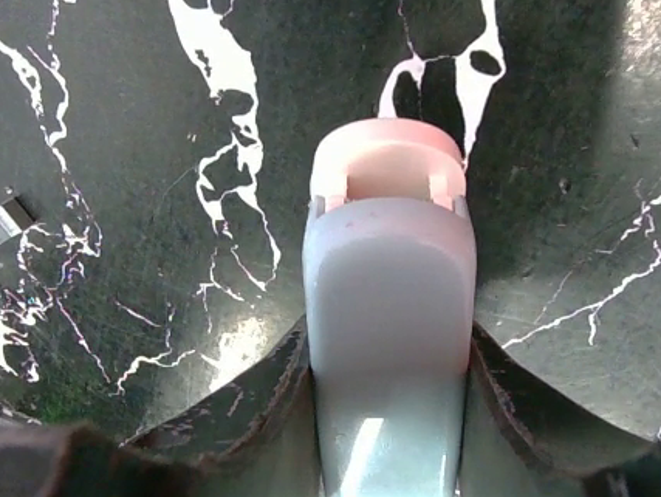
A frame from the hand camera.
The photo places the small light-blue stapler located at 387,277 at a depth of 9.8 centimetres.
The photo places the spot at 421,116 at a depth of 14.0 centimetres.
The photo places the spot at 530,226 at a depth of 14.5 centimetres.
